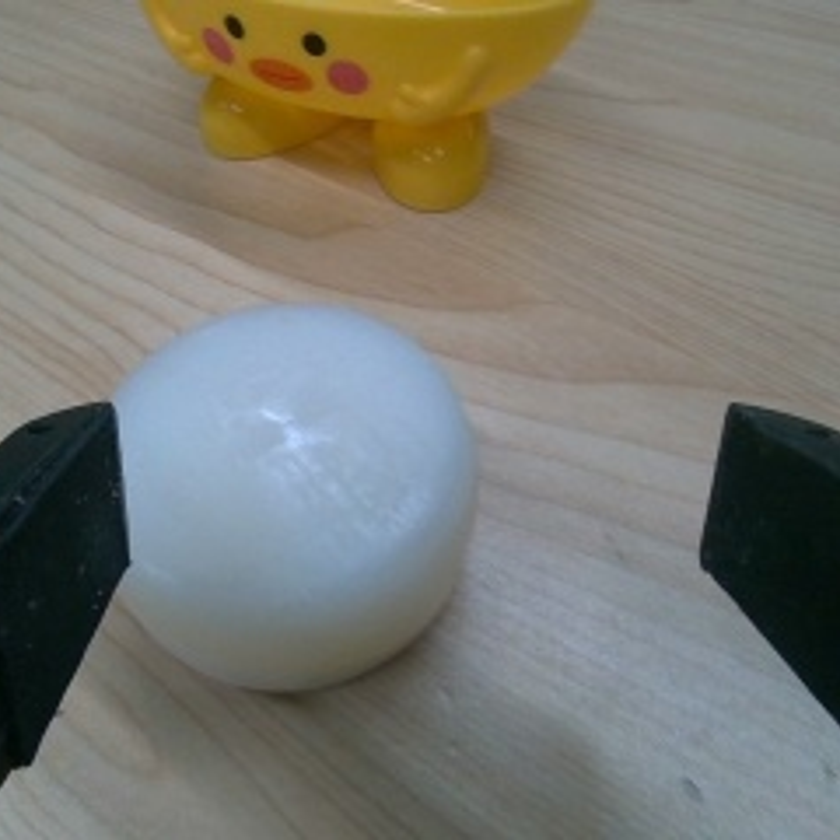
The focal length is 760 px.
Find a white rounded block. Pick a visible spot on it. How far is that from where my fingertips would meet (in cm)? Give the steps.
Where the fingertips would meet: pixel (412, 464), depth ≈ 11.2 cm
White rounded block: pixel (299, 488), depth ≈ 11.8 cm
Forward = object depth − fingertip depth = 11.8 − 11.2 = 0.6 cm
Right of the fingertips ≈ -1.7 cm
Down from the fingertips ≈ 0.4 cm
Distance = √(forward² + right² + down²) = √(0.6² + (-1.7)² + 0.4²) = 1.8 cm
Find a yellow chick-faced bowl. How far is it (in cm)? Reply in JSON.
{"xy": [365, 68], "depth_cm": 17.0}
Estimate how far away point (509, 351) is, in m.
0.177
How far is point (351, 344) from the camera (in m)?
0.133
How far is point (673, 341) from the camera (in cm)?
17.6
